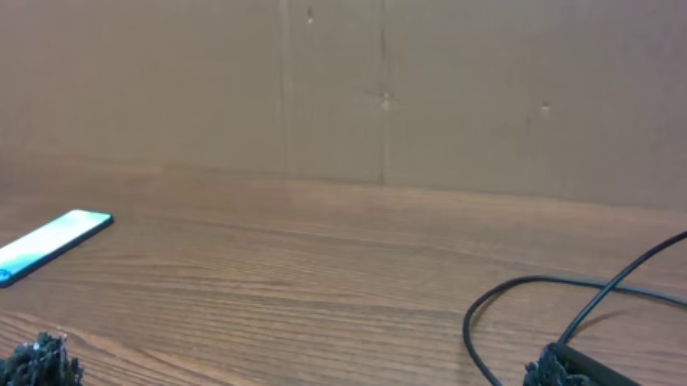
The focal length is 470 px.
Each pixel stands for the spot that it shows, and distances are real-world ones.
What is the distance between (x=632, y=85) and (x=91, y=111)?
78.7 cm

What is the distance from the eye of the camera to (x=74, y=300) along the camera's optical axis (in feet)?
1.42

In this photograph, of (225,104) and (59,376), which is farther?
(225,104)

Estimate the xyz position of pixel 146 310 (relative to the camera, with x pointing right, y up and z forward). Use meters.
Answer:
(-0.181, -0.108, 0.415)

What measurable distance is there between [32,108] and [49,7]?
0.652 feet

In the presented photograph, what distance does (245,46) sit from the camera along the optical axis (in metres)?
0.64

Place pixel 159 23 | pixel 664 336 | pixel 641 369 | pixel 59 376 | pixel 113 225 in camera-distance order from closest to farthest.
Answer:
pixel 59 376 → pixel 641 369 → pixel 664 336 → pixel 113 225 → pixel 159 23

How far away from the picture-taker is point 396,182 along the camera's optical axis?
2.122 feet

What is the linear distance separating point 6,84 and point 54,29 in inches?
6.99

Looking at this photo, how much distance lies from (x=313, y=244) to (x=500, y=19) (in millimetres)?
327

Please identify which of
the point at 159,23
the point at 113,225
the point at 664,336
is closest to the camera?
the point at 664,336

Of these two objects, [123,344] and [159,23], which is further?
[159,23]

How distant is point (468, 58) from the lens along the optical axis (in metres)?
0.56

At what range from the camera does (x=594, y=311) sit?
1.301ft

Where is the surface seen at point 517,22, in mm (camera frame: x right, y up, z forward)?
(192, 189, 529)

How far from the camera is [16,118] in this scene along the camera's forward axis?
33.10 inches

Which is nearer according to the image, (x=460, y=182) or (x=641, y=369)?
(x=641, y=369)

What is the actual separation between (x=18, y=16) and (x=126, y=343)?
0.68 m

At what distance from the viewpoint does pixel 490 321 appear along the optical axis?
0.39m

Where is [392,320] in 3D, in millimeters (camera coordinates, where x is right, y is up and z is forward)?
(40, -107, 396)

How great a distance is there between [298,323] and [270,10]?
0.42m

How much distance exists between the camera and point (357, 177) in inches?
26.10

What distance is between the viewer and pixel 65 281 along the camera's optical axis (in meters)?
0.46
